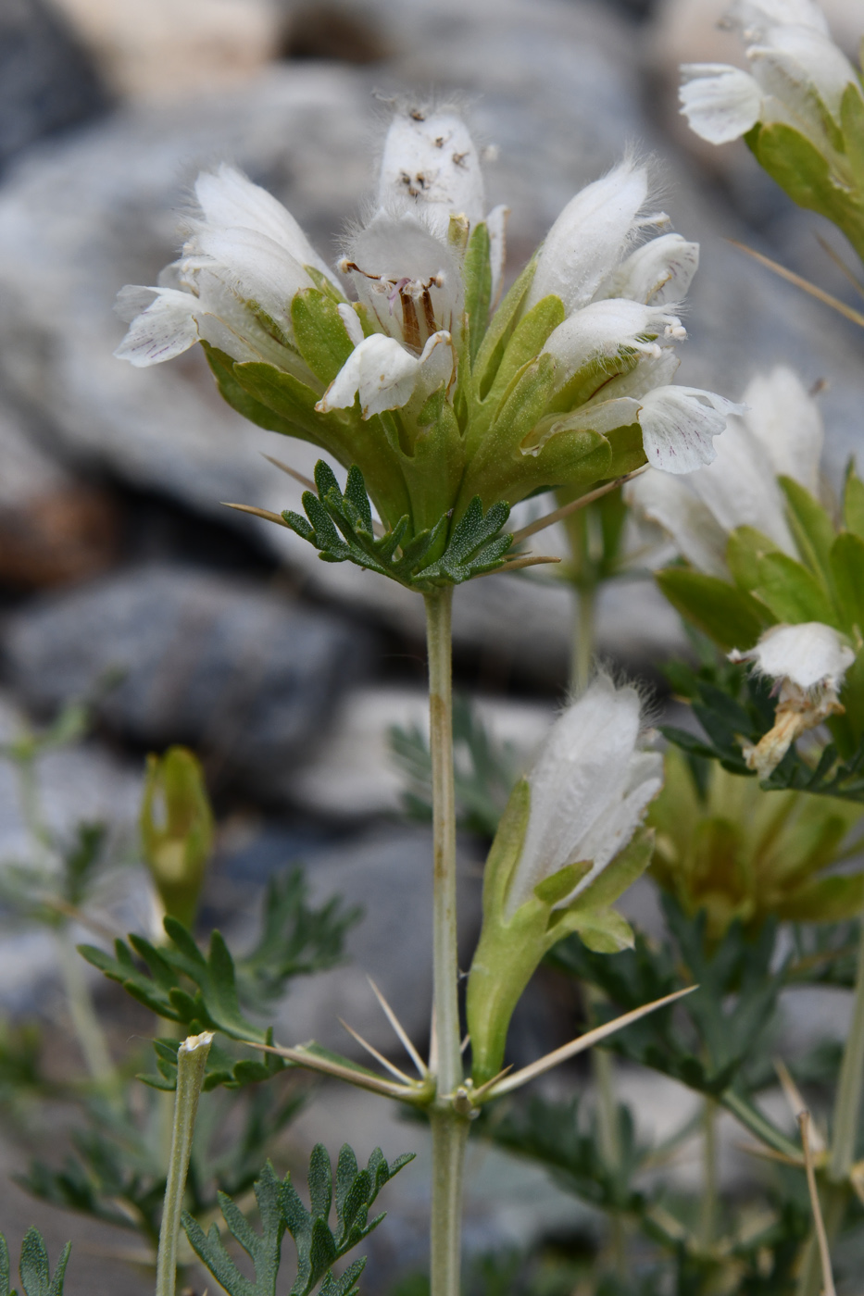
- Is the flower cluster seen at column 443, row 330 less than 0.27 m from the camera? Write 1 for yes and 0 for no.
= 1
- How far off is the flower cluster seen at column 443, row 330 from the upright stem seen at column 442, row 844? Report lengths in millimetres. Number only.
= 50
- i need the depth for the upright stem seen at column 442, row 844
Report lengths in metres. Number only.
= 0.154
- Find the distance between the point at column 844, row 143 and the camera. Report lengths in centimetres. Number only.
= 18.1
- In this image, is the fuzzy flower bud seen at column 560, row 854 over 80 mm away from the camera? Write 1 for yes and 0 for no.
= 1
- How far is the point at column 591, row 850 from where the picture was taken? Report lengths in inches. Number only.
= 6.5
